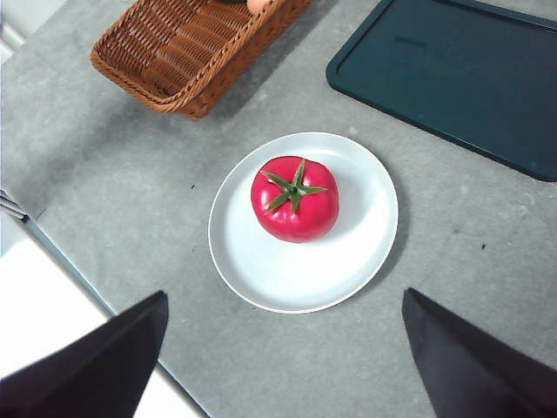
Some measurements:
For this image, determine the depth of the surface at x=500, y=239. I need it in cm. 33.1 cm
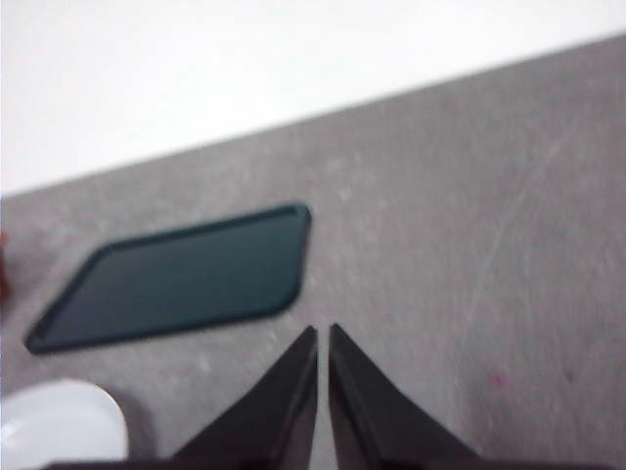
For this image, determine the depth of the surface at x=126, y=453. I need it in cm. 26.5 cm
